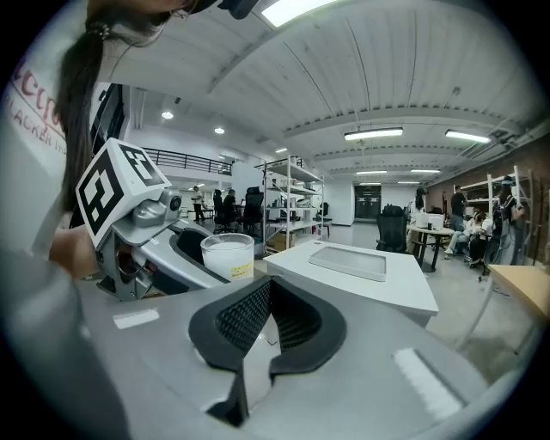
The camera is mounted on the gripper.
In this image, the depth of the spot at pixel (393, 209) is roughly 1.49 m.
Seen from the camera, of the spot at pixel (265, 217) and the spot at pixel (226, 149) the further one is the spot at pixel (226, 149).
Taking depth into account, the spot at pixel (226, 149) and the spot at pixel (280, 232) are 7.60 m apart.
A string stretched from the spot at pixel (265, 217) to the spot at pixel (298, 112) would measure 2.11 m.
